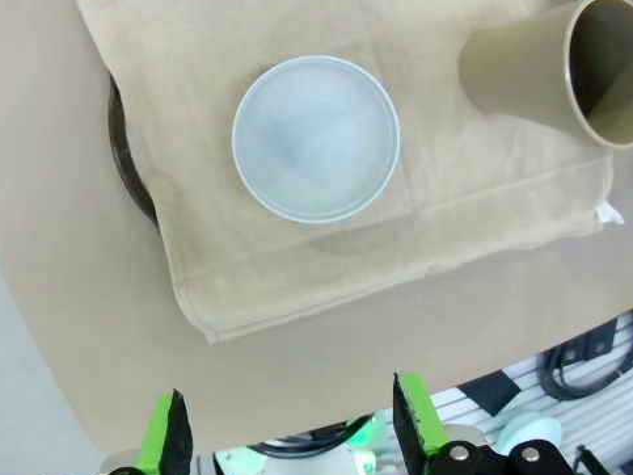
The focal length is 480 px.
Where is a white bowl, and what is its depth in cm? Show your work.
Pixel: (316, 138)
Edge pixels: (232, 139), (400, 139)
Size in the image = 400 − 232 = 168 px
True size ≈ 12.2 cm
Distance from the camera = focal length × true size ÷ size in the image = 480 × 12.2 ÷ 168 = 34.9 cm
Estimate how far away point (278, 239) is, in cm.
37.7
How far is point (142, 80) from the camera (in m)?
0.336
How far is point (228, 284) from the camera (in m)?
0.384
